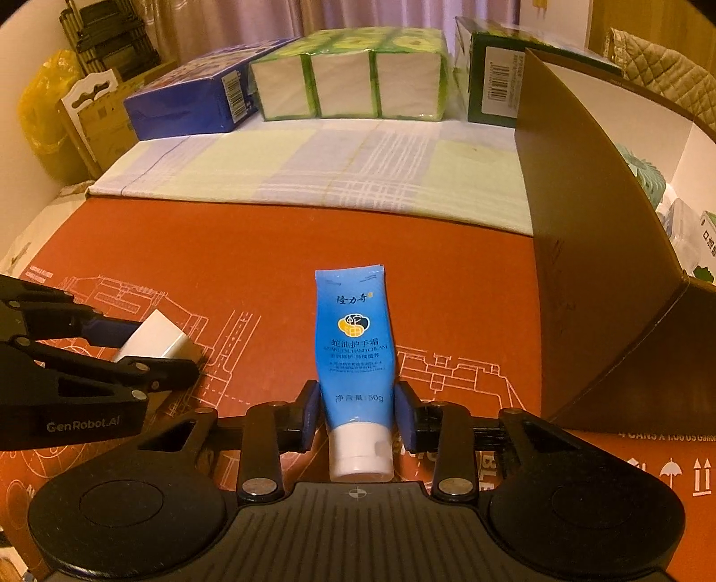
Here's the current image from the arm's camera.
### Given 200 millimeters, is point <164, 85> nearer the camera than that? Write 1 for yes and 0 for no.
0

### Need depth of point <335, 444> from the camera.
122 millimeters

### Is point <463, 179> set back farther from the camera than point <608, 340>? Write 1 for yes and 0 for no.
1

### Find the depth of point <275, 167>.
319 millimeters

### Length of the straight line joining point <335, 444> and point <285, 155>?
313 millimeters

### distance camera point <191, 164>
355 millimeters

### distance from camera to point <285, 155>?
333 millimeters

